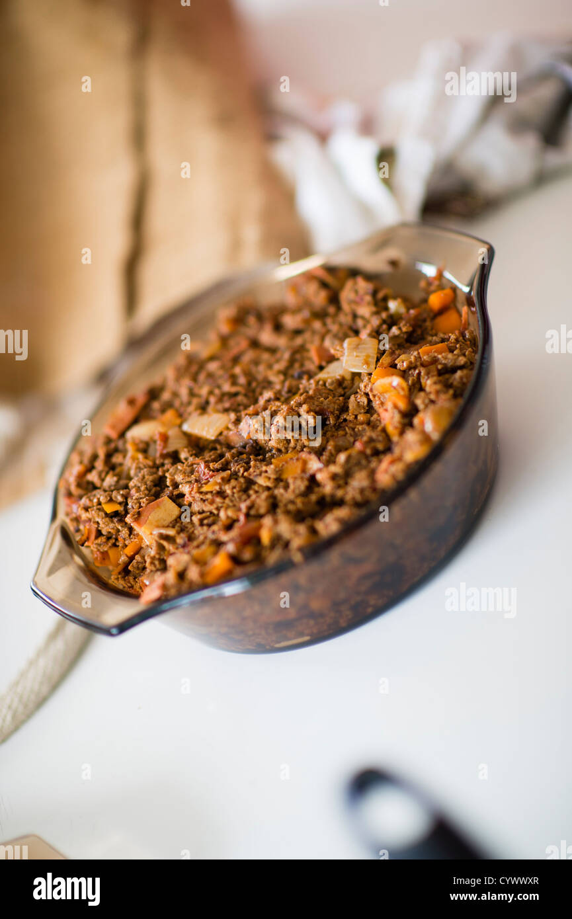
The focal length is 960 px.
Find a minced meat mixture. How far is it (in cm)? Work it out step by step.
Position in the image: (268, 433)
Endpoints: (80, 543), (466, 308)
Span in the image = √((466 − 80)² + (543 − 308)²) = 452 px
True span ≈ 20.9 cm
Depth = focal length × true span / span in the image = 960 × 20.9 / 452 = 44.4 cm
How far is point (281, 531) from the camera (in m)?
0.38
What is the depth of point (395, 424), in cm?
39.6
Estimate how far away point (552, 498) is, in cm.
43.9
